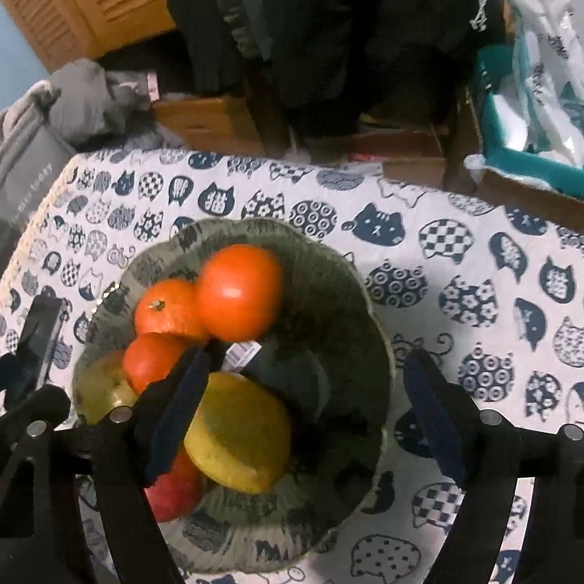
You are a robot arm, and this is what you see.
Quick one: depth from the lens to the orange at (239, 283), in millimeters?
About 182 millimeters.
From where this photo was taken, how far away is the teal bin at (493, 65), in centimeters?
Approximately 34.2 centimeters.
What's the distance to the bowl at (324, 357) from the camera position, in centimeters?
It's roughly 21.0 centimeters from the lens.
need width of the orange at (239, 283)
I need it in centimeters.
roughly 5.3 centimeters
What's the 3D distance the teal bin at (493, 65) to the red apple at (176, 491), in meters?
They're about 0.603 meters apart.
